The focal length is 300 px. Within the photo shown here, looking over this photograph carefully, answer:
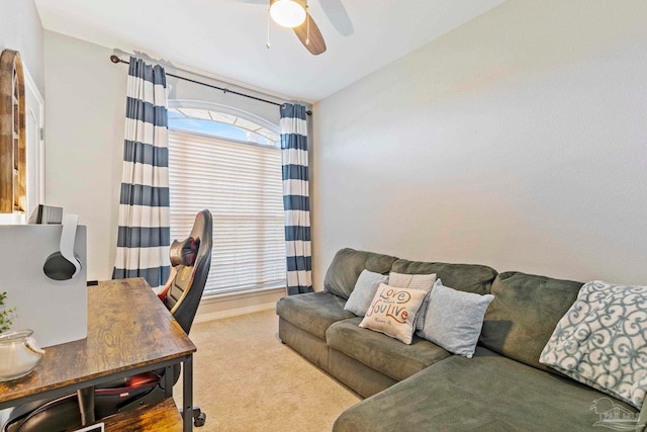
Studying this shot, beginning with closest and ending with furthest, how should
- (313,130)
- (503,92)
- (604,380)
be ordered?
1. (604,380)
2. (503,92)
3. (313,130)

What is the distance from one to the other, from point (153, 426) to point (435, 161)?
2.52 meters

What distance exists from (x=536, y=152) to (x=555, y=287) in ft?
2.96

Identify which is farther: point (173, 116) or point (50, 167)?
point (173, 116)

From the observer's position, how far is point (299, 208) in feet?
12.5

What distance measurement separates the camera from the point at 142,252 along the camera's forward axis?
8.87 feet

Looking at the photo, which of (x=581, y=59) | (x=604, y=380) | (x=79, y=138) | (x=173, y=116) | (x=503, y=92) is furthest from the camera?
(x=173, y=116)

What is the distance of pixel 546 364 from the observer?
148 cm

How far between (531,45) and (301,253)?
2.92m

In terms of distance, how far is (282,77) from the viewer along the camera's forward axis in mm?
3297

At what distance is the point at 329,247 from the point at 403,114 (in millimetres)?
1791

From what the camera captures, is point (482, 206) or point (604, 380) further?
point (482, 206)

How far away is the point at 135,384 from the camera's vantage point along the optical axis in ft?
4.07

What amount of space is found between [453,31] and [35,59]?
323cm

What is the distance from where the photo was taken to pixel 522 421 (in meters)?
1.12

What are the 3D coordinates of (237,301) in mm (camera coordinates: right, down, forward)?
(-1036, 1030, 3580)

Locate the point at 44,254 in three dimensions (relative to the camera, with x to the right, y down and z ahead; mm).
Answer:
(-849, 117, 911)

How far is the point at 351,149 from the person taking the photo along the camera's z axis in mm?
3479

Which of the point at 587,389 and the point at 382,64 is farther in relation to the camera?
the point at 382,64

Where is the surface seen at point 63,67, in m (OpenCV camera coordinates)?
(-2.23, -1.27, 2.56)

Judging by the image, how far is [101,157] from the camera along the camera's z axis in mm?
2727

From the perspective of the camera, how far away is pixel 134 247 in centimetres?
268

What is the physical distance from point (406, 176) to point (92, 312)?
2503 millimetres
